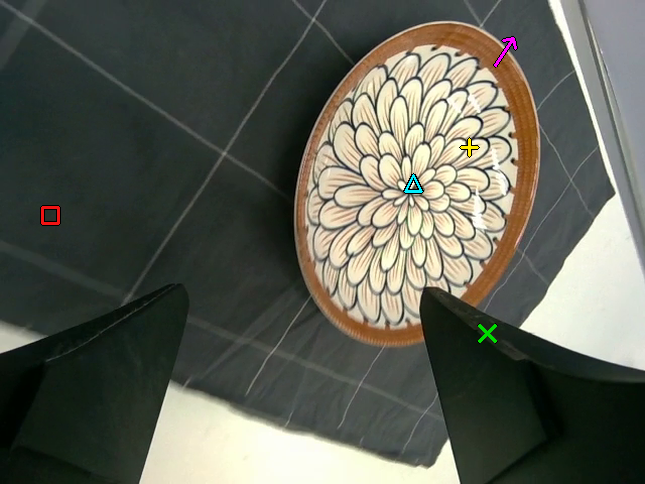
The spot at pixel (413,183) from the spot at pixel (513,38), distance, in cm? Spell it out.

Fourteen centimetres.

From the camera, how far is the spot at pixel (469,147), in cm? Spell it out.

Twenty-nine centimetres.

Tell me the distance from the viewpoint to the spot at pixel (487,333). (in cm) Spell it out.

Nine centimetres.

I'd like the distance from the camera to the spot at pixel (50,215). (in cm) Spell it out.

Eighteen centimetres.

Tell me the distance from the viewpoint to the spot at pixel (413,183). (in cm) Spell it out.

Twenty-seven centimetres.

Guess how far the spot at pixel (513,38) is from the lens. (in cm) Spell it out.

Twenty-nine centimetres.

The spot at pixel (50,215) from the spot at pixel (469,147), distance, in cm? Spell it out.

Twenty-six centimetres.

